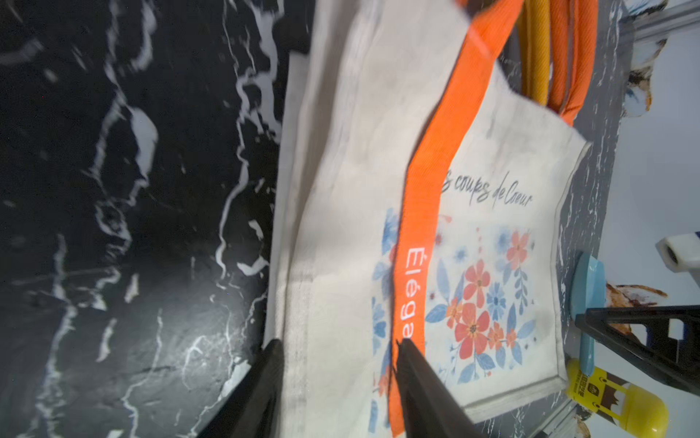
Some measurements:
1. What is the Euclidean distance from the gripper fingertips to the orange strap at x=428, y=189?
roughly 10.6 centimetres
